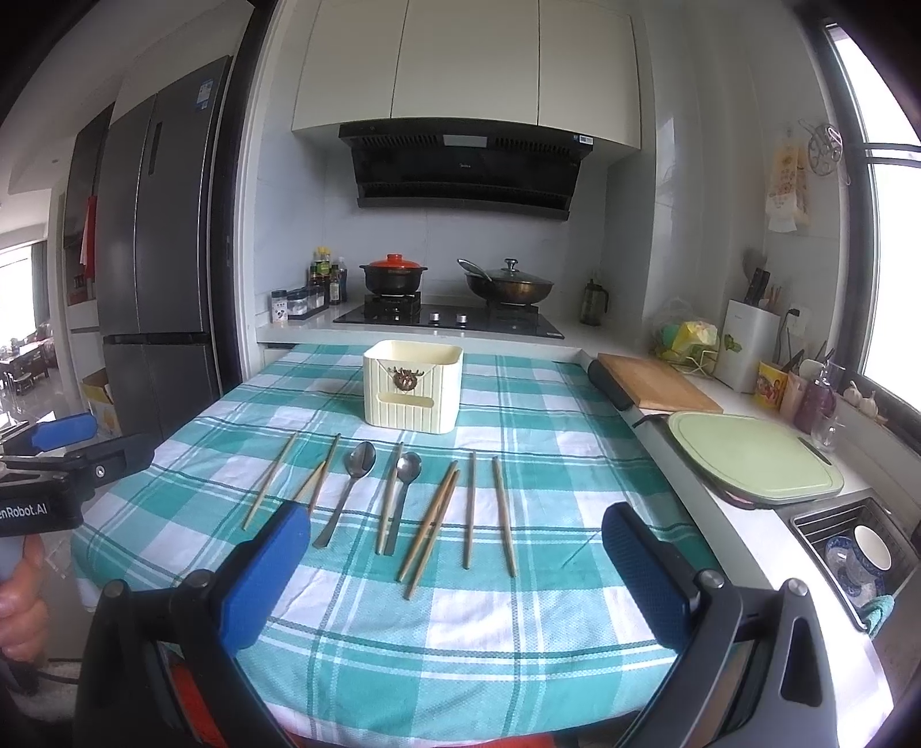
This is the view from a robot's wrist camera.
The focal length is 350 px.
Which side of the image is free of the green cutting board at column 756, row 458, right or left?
left
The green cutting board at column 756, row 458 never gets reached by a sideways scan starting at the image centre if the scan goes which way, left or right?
left
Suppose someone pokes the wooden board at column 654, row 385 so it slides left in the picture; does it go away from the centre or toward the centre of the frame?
toward the centre
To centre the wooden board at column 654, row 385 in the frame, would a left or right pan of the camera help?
right
